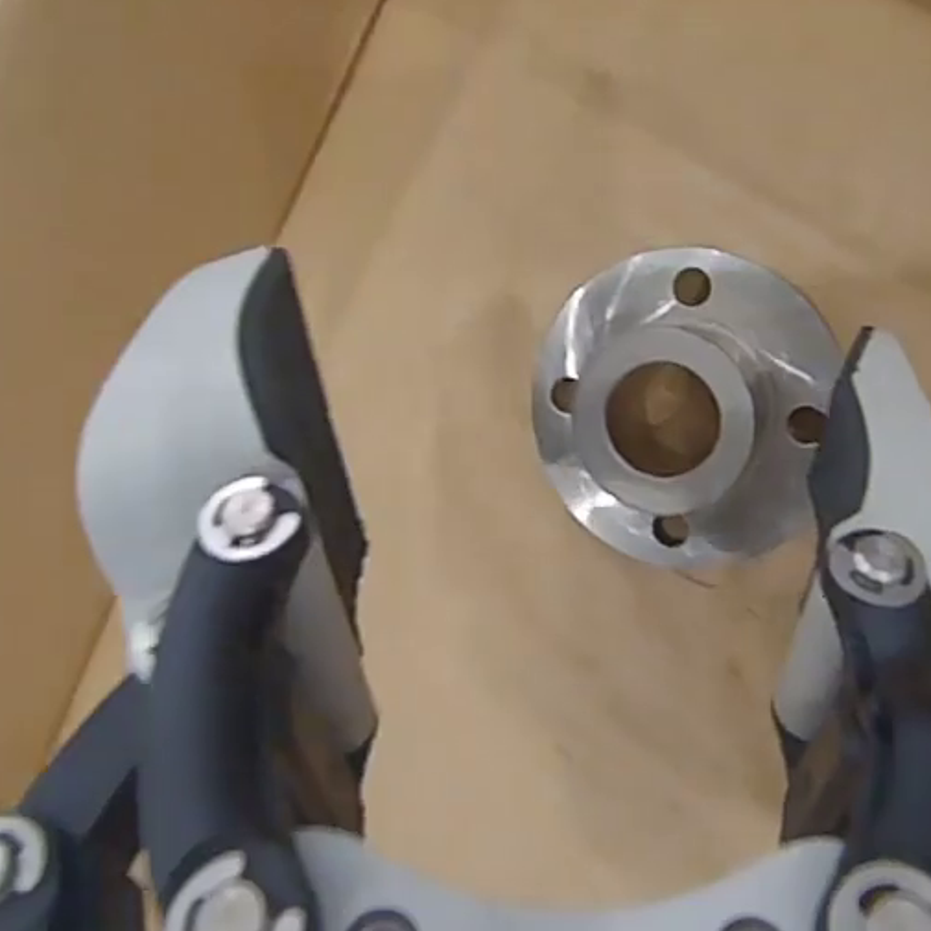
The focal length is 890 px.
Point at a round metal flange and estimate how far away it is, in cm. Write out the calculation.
Position in the image: (679, 413)
Opposite edges: (651, 561), (711, 249)
Size in pixels = sqrt((711 - 651)^2 + (561 - 249)^2) = 318 px
True size: about 5.6 cm
Distance = focal length * true size / size in pixels = 890 * 5.6 / 318 = 15.7 cm
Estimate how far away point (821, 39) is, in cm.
14.6
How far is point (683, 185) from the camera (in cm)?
15.7
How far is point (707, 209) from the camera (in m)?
0.155
